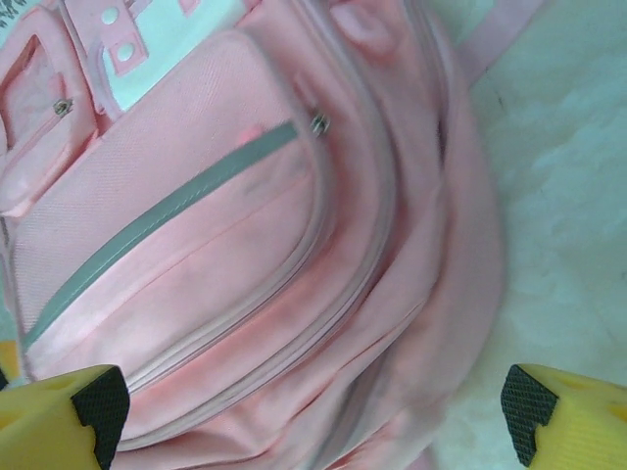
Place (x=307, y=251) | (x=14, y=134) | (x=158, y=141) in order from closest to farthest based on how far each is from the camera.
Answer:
(x=307, y=251)
(x=158, y=141)
(x=14, y=134)

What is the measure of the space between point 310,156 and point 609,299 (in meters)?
0.159

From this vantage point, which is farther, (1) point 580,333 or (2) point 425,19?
(2) point 425,19

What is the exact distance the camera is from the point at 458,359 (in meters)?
0.199

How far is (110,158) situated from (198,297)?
11.4 centimetres

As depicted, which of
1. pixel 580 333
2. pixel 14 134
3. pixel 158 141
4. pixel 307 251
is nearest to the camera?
pixel 307 251

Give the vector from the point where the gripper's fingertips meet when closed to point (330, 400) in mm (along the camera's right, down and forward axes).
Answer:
(7, 36, 77)

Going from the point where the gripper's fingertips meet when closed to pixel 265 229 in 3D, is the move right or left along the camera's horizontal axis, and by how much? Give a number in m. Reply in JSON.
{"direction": "left", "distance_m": 0.021}

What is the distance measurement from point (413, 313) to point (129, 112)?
201 millimetres

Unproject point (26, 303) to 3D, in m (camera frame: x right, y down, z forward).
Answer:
(-0.179, 0.040, 0.238)

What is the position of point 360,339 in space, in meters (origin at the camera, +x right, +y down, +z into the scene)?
(0.021, 0.045, 0.172)

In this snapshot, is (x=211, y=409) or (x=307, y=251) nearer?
(x=307, y=251)

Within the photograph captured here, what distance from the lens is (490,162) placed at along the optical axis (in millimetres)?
223

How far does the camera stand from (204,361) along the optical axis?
18.6 centimetres

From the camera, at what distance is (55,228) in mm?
237

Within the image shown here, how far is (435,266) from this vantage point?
0.183 metres

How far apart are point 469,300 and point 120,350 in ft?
0.582

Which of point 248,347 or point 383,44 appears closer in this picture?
point 248,347

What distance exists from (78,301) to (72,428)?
140 millimetres

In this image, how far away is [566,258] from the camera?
196 mm

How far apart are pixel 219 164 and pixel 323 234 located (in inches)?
2.39

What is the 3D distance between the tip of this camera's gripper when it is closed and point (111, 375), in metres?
0.048

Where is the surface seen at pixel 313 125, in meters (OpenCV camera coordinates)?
(0.000, -0.052, 0.176)

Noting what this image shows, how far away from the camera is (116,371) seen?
9.0cm

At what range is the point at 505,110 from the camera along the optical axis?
223 millimetres

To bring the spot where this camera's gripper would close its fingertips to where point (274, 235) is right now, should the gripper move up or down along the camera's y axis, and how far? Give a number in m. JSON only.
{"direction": "up", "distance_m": 0.037}

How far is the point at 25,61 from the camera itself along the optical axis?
311 mm
